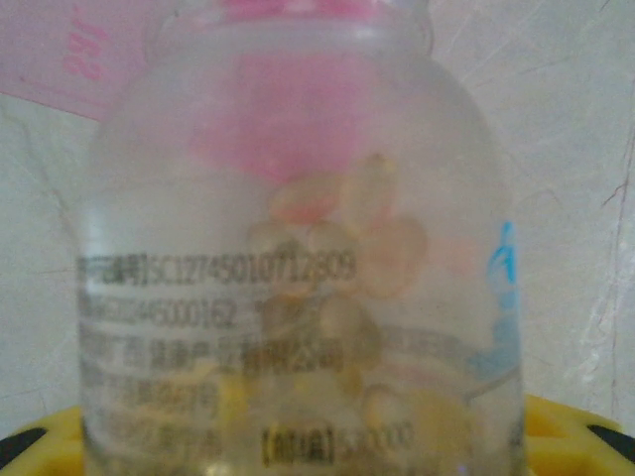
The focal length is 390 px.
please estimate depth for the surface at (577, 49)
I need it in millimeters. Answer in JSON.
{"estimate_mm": 94}
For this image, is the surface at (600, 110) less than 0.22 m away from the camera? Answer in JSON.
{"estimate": true}
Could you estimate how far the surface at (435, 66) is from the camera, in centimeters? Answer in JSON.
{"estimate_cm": 9.8}
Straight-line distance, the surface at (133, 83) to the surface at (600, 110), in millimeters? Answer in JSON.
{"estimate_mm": 124}
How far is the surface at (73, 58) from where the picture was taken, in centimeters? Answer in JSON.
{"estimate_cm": 11.4}
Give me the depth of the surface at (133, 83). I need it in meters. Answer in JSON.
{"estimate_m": 0.111}
